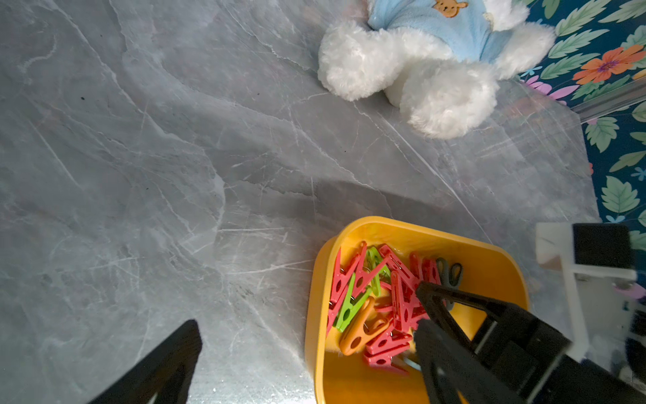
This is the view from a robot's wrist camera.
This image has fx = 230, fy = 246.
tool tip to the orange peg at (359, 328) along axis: 3.5 in
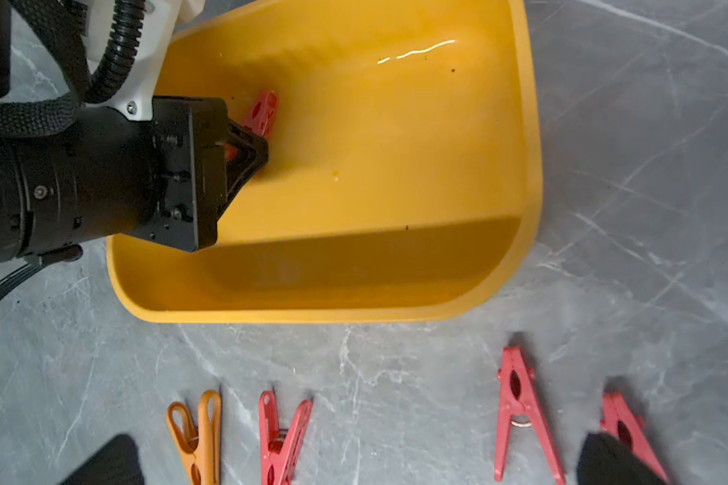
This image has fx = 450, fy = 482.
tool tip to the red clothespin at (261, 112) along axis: 9.3 in
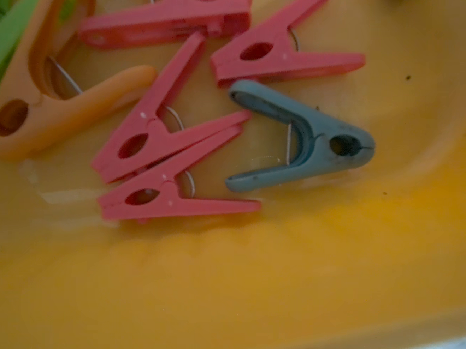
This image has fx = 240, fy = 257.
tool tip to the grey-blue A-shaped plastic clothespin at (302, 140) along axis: 1.0 in
